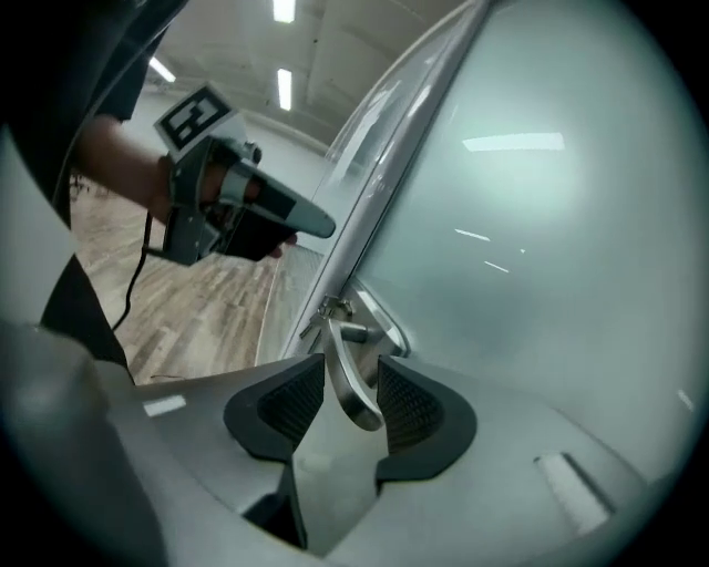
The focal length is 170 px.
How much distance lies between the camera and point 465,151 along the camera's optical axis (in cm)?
14.7

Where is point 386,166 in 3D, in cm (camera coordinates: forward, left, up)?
(22.6, -4.7, 17.5)

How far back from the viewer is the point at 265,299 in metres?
2.013

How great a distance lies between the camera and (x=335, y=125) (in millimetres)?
3218

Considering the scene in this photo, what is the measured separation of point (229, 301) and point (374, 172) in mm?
2120

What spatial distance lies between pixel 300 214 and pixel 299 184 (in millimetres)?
4608

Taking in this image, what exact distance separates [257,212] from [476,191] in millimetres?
206

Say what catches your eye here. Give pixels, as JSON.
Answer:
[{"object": "lever", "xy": [346, 382]}]

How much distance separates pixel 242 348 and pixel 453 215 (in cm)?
175.9

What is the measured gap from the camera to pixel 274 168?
3.471 metres

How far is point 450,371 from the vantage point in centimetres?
10.9

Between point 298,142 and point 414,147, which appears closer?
point 414,147

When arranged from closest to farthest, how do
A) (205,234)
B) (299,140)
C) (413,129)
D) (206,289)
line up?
(205,234) → (413,129) → (206,289) → (299,140)

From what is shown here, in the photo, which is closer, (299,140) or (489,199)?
(489,199)

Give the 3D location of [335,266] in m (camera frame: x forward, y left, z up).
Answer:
(0.263, 0.033, 0.022)

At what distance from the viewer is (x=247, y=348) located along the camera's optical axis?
1.326 m

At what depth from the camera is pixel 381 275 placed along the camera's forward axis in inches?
8.77

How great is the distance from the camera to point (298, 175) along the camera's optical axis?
146.79 inches
